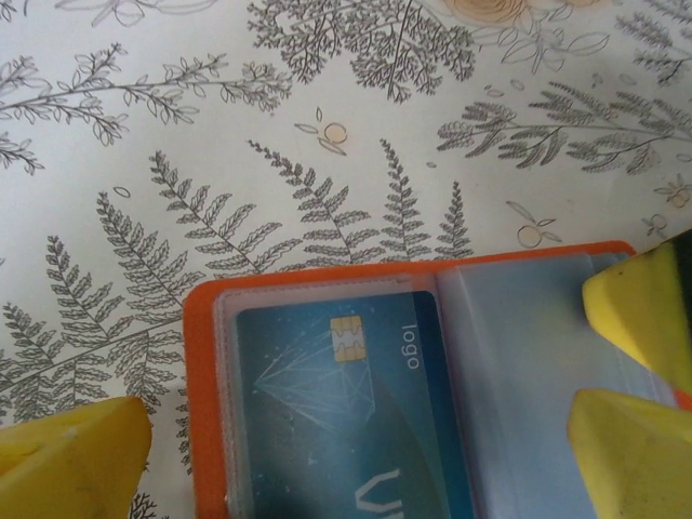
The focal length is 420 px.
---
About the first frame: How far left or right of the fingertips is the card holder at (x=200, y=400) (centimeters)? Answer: left 3.8
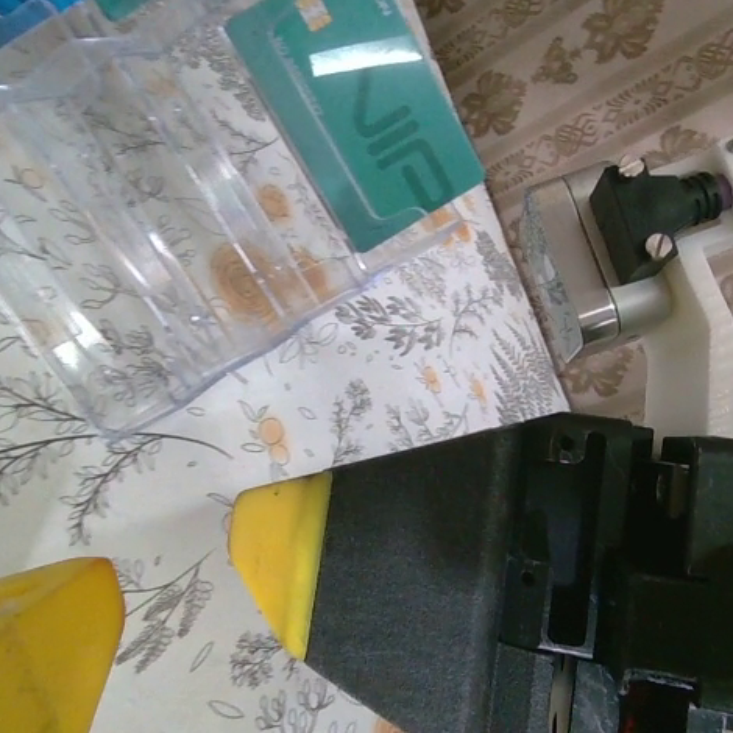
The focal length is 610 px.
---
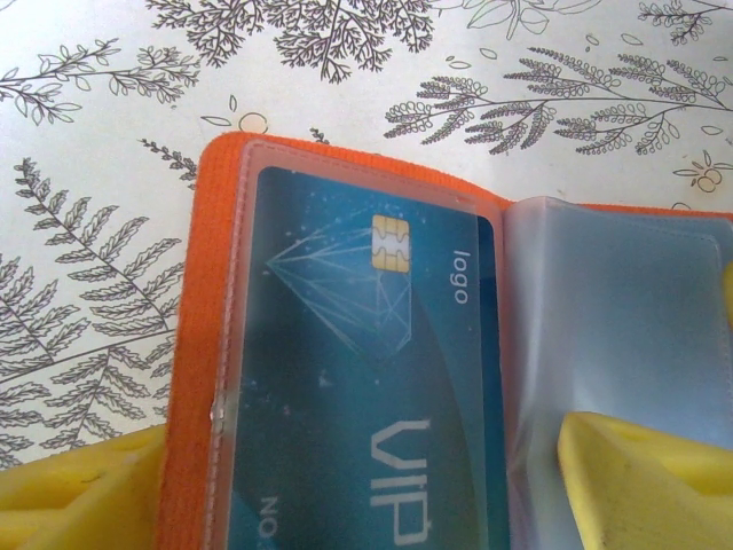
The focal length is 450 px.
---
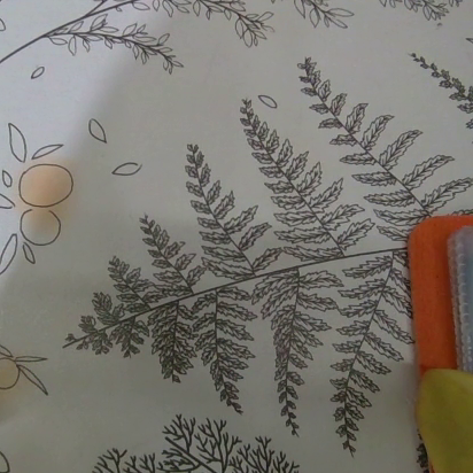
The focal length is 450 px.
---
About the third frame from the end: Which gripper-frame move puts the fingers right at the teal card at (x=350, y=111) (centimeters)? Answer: left 2.3; up 5.8; forward 14.9
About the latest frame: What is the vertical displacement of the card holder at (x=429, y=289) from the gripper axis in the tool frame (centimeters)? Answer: up 1.7
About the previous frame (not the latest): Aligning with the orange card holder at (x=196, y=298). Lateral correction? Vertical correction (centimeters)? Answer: left 3.0; up 3.7
